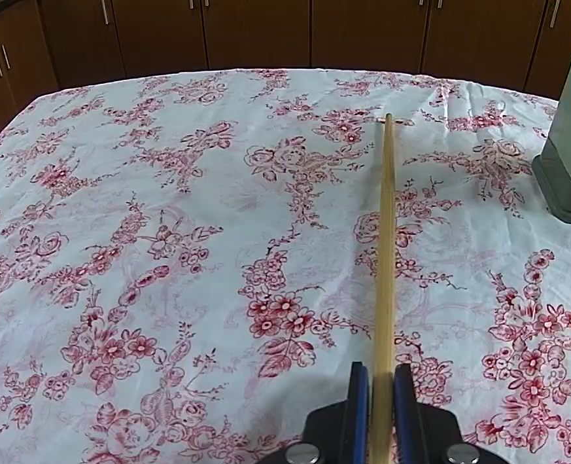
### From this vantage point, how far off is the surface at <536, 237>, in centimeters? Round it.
16 cm

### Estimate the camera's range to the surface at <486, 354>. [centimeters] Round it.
12 cm

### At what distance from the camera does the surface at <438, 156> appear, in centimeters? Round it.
21 cm

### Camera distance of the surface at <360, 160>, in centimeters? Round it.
21 cm

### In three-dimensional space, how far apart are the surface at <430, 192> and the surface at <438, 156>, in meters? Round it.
0.03 m

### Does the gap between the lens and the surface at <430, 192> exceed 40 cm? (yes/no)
no

